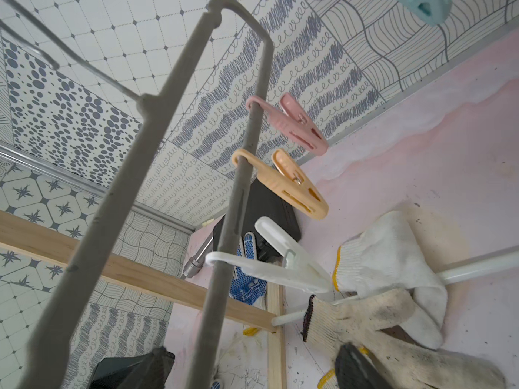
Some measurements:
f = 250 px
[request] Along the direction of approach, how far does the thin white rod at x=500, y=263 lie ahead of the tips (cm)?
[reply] 13.9
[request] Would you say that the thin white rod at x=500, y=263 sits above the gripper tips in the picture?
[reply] yes
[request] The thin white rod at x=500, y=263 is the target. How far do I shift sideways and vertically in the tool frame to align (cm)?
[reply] 24.6 to the right, then 5.9 down
